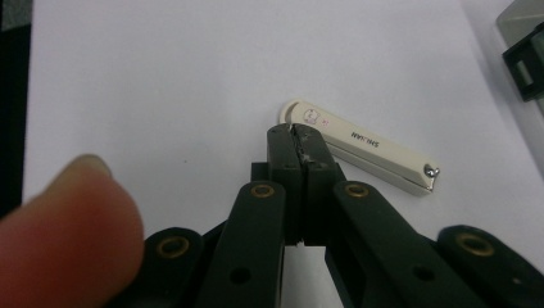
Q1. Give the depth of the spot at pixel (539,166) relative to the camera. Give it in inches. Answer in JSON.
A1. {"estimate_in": 5.0}

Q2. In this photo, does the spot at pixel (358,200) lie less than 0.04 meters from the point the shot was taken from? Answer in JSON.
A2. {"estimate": false}

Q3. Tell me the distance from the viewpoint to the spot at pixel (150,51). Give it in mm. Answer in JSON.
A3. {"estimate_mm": 139}

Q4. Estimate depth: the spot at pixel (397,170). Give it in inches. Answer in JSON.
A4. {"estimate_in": 4.4}

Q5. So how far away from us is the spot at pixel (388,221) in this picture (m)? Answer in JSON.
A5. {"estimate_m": 0.063}

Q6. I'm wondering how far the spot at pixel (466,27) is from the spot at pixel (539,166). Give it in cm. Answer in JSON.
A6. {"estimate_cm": 7.8}

